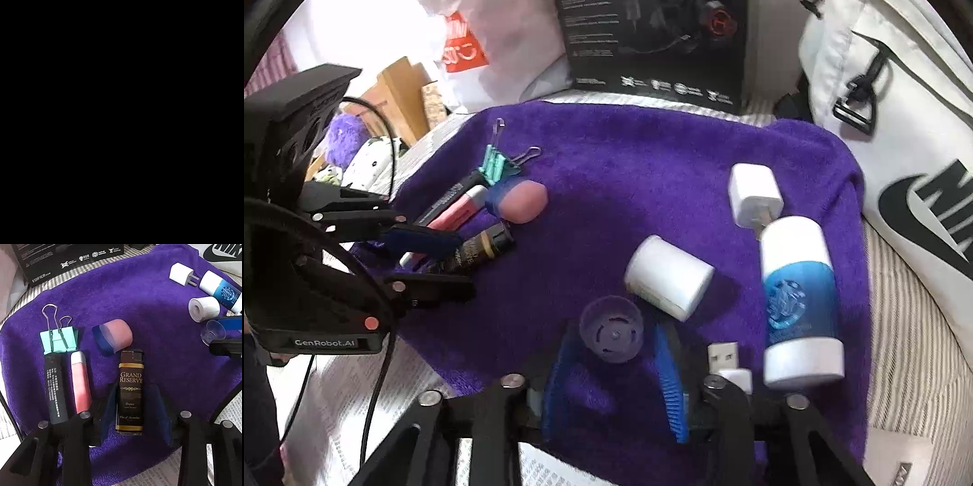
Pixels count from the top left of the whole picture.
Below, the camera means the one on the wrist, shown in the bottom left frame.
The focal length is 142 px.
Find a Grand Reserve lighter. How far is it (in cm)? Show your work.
Location: (130, 392)
Endpoints: (117, 391), (142, 392)
Span in the image = sqrt((142 - 117)**2 + (392 - 391)**2) = 25 px
Physical span ~ 2.1 cm
Depth = focal length * physical span / span in the image = 142 * 2.1 / 25 = 11.9 cm
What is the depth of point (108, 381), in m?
0.131
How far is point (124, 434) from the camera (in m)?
0.105
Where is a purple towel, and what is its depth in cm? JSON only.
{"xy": [149, 295], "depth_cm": 18.3}
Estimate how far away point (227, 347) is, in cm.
12.0
